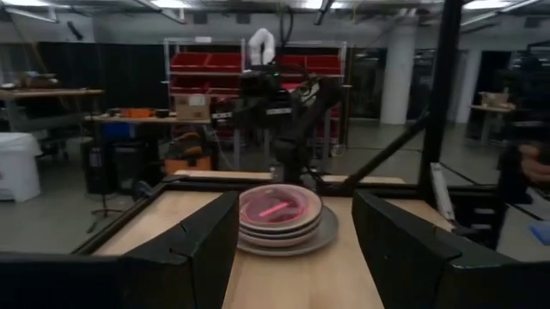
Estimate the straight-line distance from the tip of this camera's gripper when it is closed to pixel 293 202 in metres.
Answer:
0.51

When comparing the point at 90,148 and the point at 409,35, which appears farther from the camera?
the point at 409,35

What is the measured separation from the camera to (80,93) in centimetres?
350.4

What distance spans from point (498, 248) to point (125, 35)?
5.53m

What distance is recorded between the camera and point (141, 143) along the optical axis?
3030 millimetres

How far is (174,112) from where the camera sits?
3252 millimetres

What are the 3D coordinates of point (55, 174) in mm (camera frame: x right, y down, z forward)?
(-2903, 228, 3610)

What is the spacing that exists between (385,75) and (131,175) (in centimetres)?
427.8

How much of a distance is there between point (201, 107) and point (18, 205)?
206.9cm

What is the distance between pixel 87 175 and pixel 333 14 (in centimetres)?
434.4

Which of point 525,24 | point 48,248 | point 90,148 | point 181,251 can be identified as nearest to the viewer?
point 181,251

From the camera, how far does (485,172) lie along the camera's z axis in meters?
3.50

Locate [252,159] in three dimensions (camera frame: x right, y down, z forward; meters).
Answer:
(-0.305, 0.024, 3.465)

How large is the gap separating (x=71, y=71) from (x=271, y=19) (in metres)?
3.17

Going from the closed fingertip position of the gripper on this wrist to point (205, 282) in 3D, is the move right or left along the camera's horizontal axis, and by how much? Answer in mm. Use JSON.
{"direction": "left", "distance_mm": 28}

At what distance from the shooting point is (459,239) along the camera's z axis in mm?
68

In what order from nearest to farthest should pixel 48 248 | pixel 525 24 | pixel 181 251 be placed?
pixel 181 251, pixel 48 248, pixel 525 24

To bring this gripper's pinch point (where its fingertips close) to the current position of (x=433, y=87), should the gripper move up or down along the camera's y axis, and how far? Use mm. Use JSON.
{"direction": "up", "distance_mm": 193}

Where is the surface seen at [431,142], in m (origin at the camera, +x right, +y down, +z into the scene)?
(0.403, -0.040, 0.719)

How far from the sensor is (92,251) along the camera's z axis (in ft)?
1.67

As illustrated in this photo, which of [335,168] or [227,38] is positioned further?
[227,38]

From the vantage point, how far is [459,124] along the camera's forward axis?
4788 mm

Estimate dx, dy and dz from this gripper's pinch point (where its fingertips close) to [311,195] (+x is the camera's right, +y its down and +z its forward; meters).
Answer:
(0.067, 0.065, 0.509)

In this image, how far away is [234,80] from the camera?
3.63 meters

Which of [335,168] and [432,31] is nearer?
[335,168]

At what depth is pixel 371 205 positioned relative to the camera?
9.0cm

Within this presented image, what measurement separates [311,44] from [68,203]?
4.05 metres
